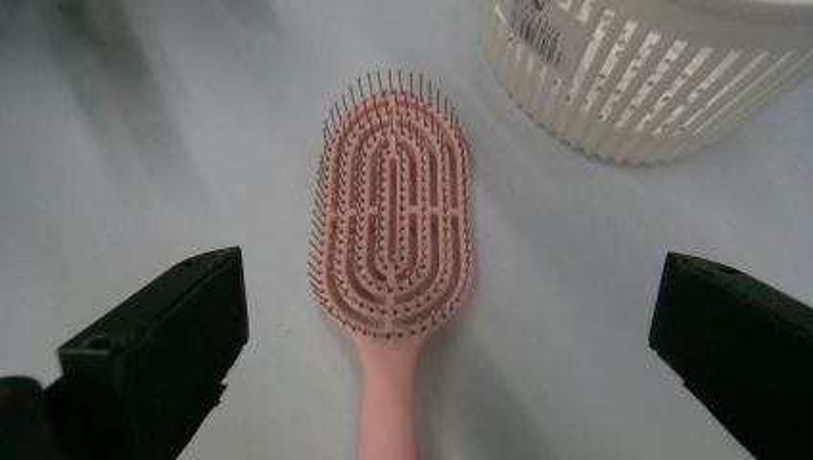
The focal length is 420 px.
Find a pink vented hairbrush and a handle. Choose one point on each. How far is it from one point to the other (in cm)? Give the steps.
Pink vented hairbrush: pixel (394, 263), depth ≈ 18.1 cm
Handle: pixel (388, 426), depth ≈ 15.2 cm
Gap across the image ≈ 5.7 cm
Depth gap = 18.1 - 15.2 = 2.9 cm
Distance = sqrt(gap across the image^2 + depth gap^2) = sqrt(5.7^2 + 2.9^2) = 6.4 cm
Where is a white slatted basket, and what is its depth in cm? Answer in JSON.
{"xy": [641, 75], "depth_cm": 14.7}
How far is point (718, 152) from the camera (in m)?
0.207
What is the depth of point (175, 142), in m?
0.227
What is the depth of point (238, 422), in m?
0.176
